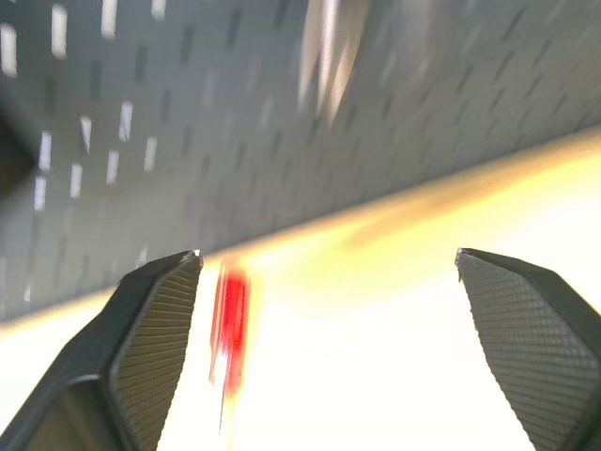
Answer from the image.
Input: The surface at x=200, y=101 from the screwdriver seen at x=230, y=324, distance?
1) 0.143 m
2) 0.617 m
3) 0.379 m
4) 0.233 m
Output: 1) 0.143 m
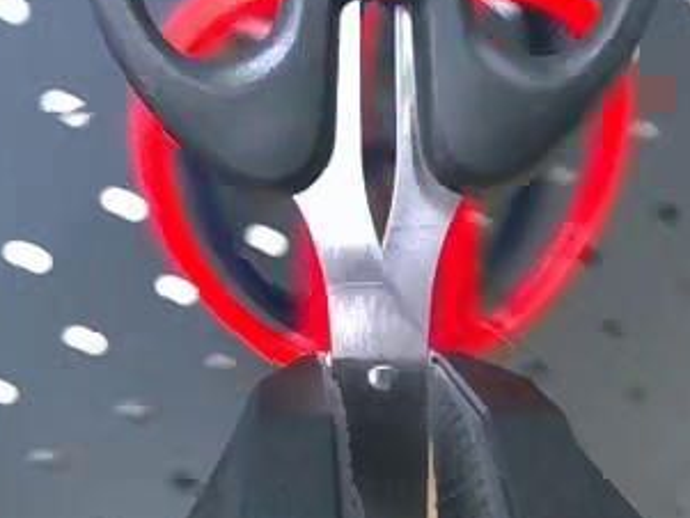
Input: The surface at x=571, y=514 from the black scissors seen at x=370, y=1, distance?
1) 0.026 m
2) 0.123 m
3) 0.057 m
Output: 3) 0.057 m
